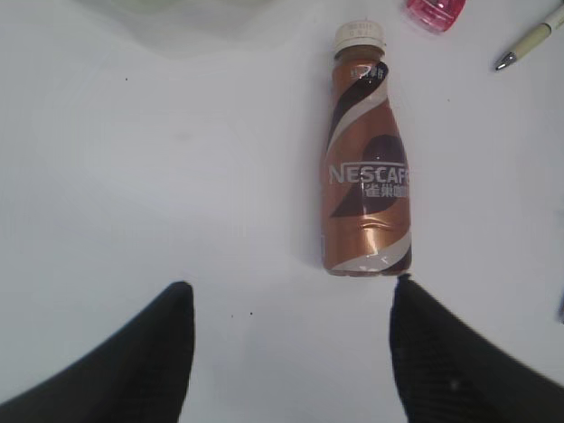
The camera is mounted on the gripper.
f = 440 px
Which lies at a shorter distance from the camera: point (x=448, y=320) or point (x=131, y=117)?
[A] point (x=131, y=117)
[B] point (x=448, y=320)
B
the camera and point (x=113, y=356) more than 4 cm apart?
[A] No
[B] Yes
B
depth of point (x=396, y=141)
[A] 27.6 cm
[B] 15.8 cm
A
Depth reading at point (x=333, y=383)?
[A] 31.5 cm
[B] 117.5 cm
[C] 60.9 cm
A
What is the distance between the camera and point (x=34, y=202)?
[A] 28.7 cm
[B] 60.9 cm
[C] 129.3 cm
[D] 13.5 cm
A
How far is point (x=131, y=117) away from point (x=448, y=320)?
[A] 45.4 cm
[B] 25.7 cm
B
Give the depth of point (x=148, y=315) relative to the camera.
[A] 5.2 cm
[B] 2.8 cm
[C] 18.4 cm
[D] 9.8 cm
D
